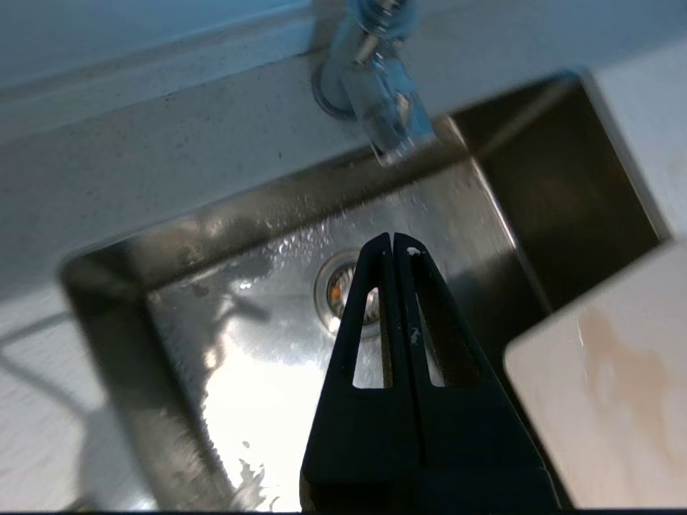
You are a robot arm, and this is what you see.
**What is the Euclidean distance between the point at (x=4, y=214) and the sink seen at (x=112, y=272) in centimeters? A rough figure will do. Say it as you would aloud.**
Ten centimetres

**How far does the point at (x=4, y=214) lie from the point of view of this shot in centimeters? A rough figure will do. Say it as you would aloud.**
Thirty-four centimetres

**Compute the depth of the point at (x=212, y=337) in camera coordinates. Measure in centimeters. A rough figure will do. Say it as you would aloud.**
Fifty-seven centimetres

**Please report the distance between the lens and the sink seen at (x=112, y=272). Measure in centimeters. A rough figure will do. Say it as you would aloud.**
Forty-two centimetres

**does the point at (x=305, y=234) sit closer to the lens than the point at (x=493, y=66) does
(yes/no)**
No

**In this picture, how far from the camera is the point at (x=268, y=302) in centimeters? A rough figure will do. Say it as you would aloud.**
Fifty-eight centimetres

